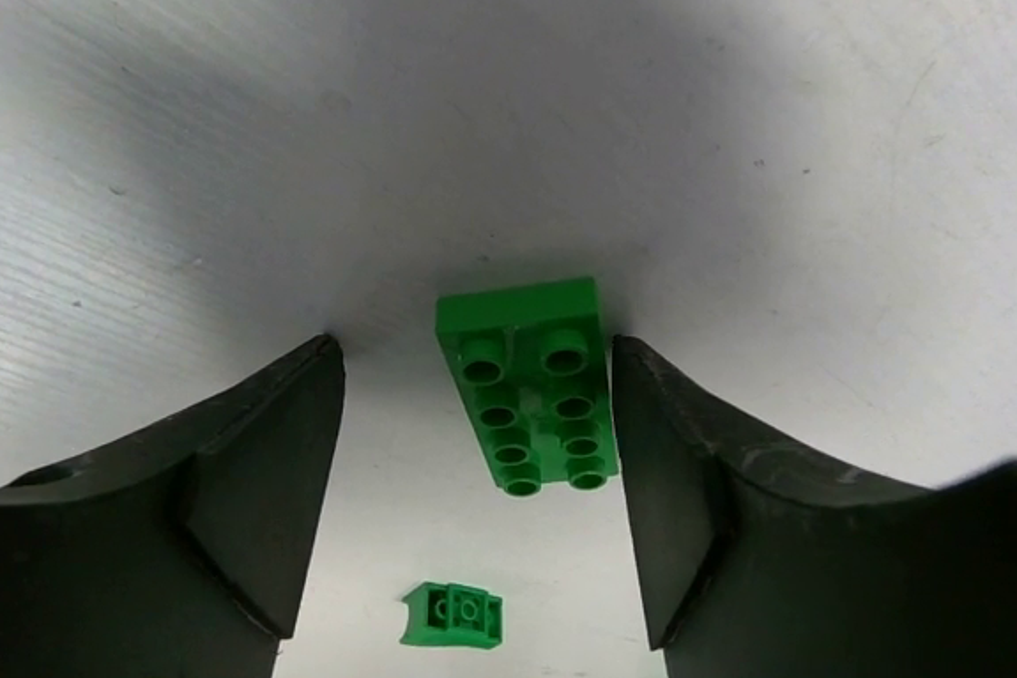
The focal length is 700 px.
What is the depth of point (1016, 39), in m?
0.101
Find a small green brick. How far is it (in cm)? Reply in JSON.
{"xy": [451, 615], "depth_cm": 24.0}
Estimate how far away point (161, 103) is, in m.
0.106
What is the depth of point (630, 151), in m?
0.114
